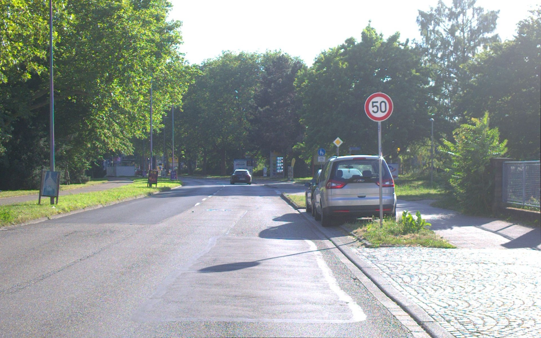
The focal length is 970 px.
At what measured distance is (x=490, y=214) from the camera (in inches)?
987

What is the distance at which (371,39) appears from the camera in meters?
78.1

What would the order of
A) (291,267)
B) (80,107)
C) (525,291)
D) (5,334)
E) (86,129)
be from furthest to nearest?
1. (86,129)
2. (80,107)
3. (291,267)
4. (525,291)
5. (5,334)

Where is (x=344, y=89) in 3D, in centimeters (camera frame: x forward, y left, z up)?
(7717, -604, 600)

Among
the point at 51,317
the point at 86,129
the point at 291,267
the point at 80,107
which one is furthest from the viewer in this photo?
the point at 86,129

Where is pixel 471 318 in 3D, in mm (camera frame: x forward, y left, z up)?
(9118, -1914, -1437)

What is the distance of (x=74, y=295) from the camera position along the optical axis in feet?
35.3

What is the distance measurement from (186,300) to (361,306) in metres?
1.87

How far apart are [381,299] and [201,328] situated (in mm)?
2841

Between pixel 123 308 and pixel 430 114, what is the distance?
69.1 metres

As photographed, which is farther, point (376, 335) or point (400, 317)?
point (400, 317)

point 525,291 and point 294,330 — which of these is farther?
point 525,291

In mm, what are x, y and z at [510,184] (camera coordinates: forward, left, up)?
(24758, -6205, -496)

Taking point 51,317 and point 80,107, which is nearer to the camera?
point 51,317

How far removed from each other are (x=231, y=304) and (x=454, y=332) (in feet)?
8.53

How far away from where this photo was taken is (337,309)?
9817mm

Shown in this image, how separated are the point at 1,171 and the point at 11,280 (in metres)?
48.4

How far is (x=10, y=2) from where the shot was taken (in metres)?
29.4

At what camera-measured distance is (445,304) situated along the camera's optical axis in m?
10.1

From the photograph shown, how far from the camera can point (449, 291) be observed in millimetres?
11142

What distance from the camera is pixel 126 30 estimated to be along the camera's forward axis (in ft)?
170

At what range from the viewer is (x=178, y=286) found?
1146 centimetres

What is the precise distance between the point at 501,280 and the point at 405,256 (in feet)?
11.1
